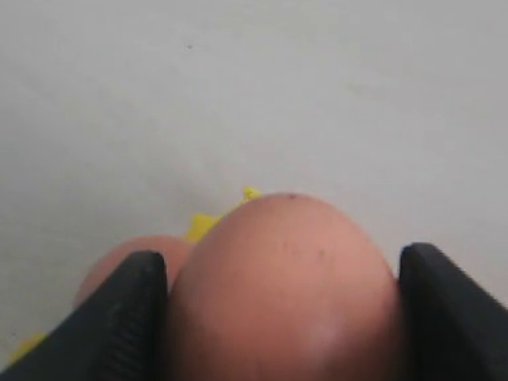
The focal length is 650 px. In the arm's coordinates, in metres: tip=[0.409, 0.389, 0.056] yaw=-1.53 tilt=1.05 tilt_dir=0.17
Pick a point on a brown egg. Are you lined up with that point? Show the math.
Brown egg: pixel (286, 332)
Going straight down, the gripper lands at: (281, 297)
Offset right in the picture ~ 0.004 m
Offset up in the picture ~ -0.015 m
Picture right, in the arm's axes = (cos(yaw), sin(yaw)) = (cos(-1.53), sin(-1.53)) = (0.041, -0.999)
Picture up, in the arm's axes = (-sin(yaw), cos(yaw)) = (0.999, 0.041)
Move = offset right * picture right + offset up * picture up = 0.004 * (0.041, -0.999) + (-0.015) * (0.999, 0.041) = (-0.015, -0.005) m
New position = tip + move = (0.409, 0.389) + (-0.015, -0.005) = (0.394, 0.384) m
Length of the move = sqrt((-0.015)**2 + (-0.005)**2) = 0.016 m
Lined up (within 0.02 m)? 0.016 < 0.02, so yes
